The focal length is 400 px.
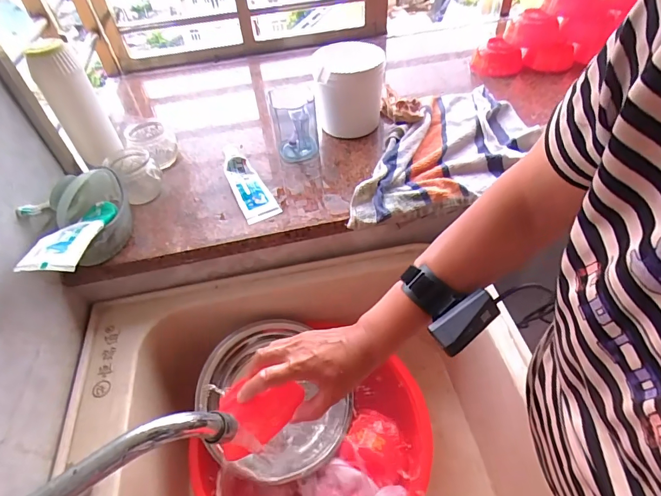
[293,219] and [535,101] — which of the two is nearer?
[293,219]

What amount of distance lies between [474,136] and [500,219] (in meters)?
0.37

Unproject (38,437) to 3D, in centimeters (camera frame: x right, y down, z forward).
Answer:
(-33.2, 21.5, 45.6)

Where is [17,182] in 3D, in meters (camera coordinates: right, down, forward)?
(-0.381, -0.080, 0.488)

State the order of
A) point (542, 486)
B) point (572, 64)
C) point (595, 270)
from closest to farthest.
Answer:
point (595, 270) < point (542, 486) < point (572, 64)

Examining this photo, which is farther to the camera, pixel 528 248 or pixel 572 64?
pixel 572 64

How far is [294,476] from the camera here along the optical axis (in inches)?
21.02

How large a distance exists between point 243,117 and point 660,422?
1152 millimetres

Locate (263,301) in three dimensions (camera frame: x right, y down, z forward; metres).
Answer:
(-0.106, 0.085, 0.639)

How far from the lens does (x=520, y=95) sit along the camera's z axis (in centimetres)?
81.1

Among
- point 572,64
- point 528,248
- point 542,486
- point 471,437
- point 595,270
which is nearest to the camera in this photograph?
point 595,270

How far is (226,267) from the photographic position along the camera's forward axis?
60.8 centimetres

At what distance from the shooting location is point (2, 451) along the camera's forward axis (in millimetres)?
399

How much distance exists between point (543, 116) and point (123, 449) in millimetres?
823

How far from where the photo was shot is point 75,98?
560 millimetres

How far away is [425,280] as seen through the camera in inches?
16.22

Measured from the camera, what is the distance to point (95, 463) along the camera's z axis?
0.25 meters

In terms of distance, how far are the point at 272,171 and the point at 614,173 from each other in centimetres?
52.5

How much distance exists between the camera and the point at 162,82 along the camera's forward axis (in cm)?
102.7

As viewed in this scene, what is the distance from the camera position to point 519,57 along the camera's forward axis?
86.6 centimetres

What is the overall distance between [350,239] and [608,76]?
406 millimetres

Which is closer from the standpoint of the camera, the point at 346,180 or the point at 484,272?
the point at 484,272

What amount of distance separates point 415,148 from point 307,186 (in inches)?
7.62
